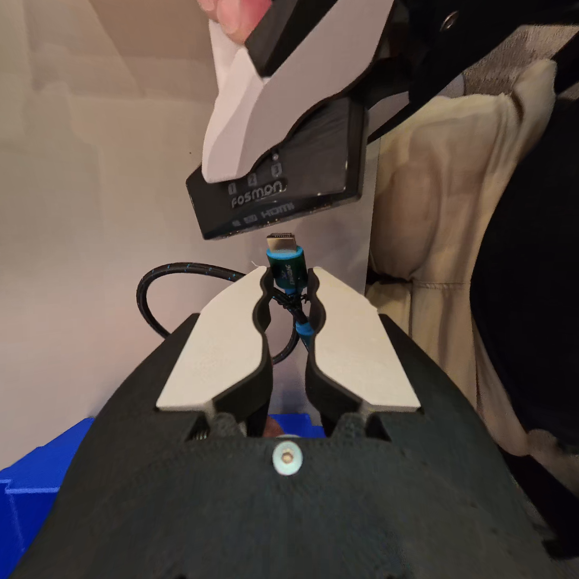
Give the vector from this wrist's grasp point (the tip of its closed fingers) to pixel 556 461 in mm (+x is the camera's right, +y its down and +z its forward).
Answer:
(836, 550, 618)

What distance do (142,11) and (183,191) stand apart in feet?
0.54

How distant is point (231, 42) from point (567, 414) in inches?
14.06

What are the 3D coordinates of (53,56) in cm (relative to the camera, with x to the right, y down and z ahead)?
(-22.6, -22.3, 23.3)

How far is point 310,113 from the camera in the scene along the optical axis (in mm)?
93

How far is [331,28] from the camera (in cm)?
6.9

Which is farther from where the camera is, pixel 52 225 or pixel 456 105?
pixel 456 105

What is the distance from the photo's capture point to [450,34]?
0.278 ft

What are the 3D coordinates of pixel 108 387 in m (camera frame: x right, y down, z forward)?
(-0.210, 0.114, 0.283)

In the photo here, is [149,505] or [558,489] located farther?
[558,489]

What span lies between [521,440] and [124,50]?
59.6 centimetres

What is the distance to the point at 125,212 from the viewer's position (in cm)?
25.4

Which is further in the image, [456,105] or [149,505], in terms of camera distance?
[456,105]

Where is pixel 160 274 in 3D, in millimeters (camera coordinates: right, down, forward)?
(-80, -9, 151)

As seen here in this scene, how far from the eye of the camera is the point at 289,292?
13.9cm

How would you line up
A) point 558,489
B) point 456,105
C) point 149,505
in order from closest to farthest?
point 149,505
point 456,105
point 558,489

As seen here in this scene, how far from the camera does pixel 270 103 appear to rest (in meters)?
0.08

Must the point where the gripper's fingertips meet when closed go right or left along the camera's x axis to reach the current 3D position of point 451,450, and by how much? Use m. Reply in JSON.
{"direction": "right", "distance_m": 0.036}

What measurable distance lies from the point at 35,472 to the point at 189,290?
0.19m

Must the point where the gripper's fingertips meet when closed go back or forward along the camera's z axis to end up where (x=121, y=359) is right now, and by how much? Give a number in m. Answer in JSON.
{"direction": "forward", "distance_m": 0.135}

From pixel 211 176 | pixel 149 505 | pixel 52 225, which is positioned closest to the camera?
pixel 149 505

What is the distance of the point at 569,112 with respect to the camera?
0.683 ft

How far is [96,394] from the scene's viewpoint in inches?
11.18

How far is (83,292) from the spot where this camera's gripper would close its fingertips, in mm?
258

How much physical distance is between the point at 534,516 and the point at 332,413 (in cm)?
45.3

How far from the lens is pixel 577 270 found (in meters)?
0.17

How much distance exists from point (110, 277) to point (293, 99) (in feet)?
0.89
